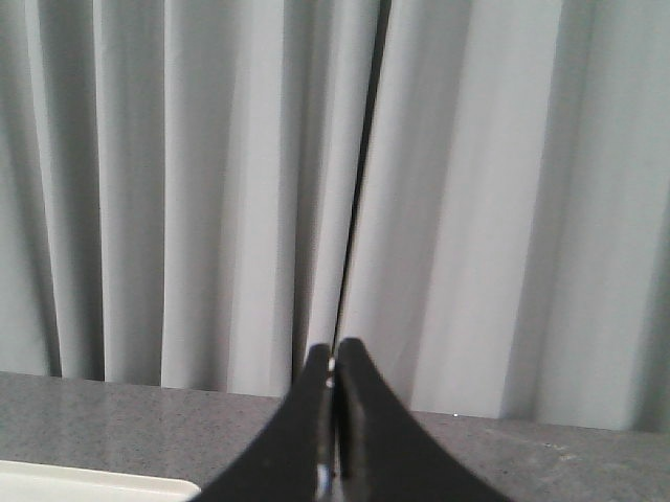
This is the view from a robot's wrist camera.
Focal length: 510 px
point (420, 254) depth from viewpoint: 71 cm.
point (429, 233) camera distance: 70 cm.
point (129, 177) depth: 71 cm.
point (429, 233) to point (251, 274) dist: 25 cm.
spatial distance point (129, 177) to point (571, 137): 58 cm.
depth of point (251, 274): 70 cm.
